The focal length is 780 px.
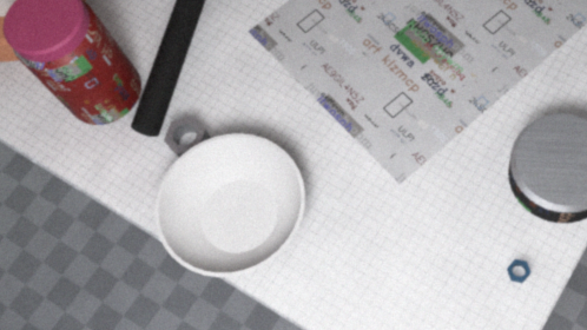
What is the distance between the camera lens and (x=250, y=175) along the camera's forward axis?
0.671 meters

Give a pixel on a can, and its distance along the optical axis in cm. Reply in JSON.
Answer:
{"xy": [564, 167], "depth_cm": 59.2}

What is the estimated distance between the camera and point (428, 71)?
686 millimetres

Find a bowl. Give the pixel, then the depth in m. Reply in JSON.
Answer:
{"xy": [230, 205], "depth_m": 0.666}

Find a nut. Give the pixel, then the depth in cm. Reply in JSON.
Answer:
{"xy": [182, 130], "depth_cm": 69.8}

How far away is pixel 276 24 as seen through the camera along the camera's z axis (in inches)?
28.90

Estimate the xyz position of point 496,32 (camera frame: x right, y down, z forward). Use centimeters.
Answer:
(18.2, -11.9, 68.9)

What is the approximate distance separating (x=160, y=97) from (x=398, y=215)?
0.232m

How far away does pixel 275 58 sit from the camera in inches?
28.34

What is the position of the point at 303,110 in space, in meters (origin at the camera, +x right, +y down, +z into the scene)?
(0.009, -0.048, 0.694)

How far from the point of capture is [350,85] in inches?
27.35

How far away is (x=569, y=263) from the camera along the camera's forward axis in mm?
597

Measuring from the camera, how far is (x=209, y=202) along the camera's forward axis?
67.1 centimetres

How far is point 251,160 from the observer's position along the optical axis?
667 mm
